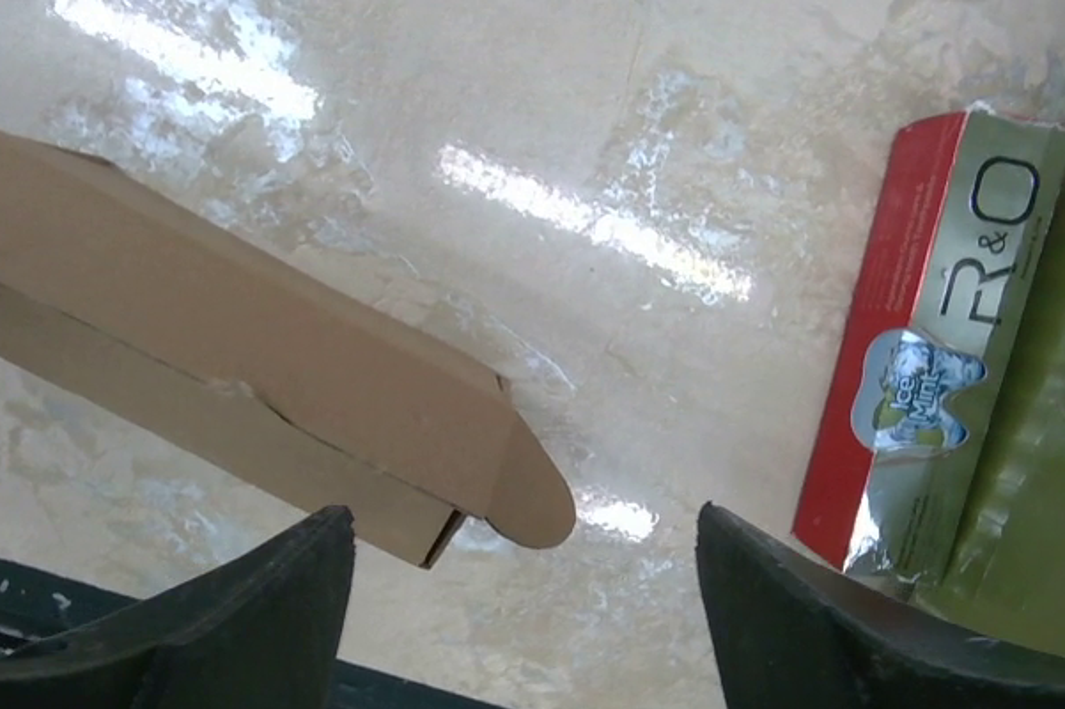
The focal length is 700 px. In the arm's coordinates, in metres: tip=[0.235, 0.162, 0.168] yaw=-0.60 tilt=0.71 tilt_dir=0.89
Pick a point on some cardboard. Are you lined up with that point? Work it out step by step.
Cardboard: pixel (96, 284)
Where the gripper would land if lowered vertically: (514, 476)
Error right in the picture ≈ -0.099 m
Error up in the picture ≈ 0.051 m
Picture right, in the arm's axes = (cos(yaw), sin(yaw)) = (cos(-0.60), sin(-0.60)) = (0.825, -0.565)
Picture up, in the arm's axes = (-sin(yaw), cos(yaw)) = (0.565, 0.825)
Move = error right × picture right + error up × picture up = -0.099 × (0.825, -0.565) + 0.051 × (0.565, 0.825) = (-0.053, 0.098) m
Target = tip + move = (0.235, 0.162) + (-0.053, 0.098) = (0.182, 0.260) m
Length of the move = √((-0.053)² + 0.098²) = 0.111 m
Lined up (within 0.02 m)? 0.111 ≥ 0.02, so no
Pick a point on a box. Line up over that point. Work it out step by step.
Box: pixel (973, 178)
Where the gripper would land if lowered vertically: (514, 476)
Error right in the picture ≈ 0.175 m
Error up in the picture ≈ 0.094 m
Picture right, in the arm's axes = (cos(yaw), sin(yaw)) = (cos(-0.60), sin(-0.60)) = (0.825, -0.565)
Picture up, in the arm's axes = (-sin(yaw), cos(yaw)) = (0.565, 0.825)
Move = error right × picture right + error up × picture up = 0.175 × (0.825, -0.565) + 0.094 × (0.565, 0.825) = (0.197, -0.021) m
Target = tip + move = (0.235, 0.162) + (0.197, -0.021) = (0.432, 0.141) m
Length of the move = √(0.197² + (-0.021)²) = 0.198 m
Lined up to begin with (within 0.02 m)? 0.198 ≥ 0.02, so no
